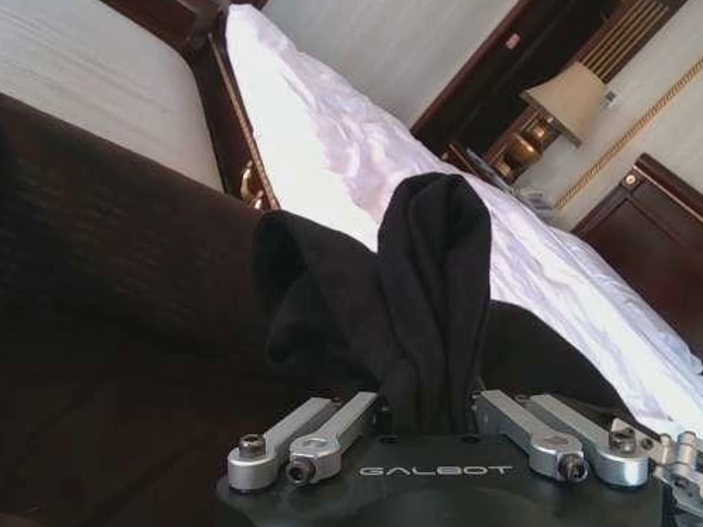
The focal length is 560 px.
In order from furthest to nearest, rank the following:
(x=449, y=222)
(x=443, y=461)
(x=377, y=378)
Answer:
(x=449, y=222), (x=377, y=378), (x=443, y=461)

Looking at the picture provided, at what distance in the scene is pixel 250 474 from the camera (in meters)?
0.119

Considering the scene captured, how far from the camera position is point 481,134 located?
4.005m

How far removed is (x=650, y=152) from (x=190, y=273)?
9.088 feet

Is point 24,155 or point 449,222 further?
point 24,155

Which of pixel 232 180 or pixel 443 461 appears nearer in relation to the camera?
pixel 443 461

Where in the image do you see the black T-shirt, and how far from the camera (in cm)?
[422,297], 17.4 cm

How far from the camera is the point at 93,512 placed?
15.65 inches

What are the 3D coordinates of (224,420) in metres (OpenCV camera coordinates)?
(-0.119, 0.148, 0.530)

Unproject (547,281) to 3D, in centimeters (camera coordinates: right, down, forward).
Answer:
(53.4, 5.1, 147.9)

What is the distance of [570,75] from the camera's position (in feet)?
9.125

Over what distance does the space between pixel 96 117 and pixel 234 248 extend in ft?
1.764

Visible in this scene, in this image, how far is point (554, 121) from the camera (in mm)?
2845

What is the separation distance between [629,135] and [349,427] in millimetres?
3085

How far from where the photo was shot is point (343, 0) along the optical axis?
11.233 ft

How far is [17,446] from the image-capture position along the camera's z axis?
40.2cm

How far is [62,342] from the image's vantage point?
0.476 meters

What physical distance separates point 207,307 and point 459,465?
0.418 metres
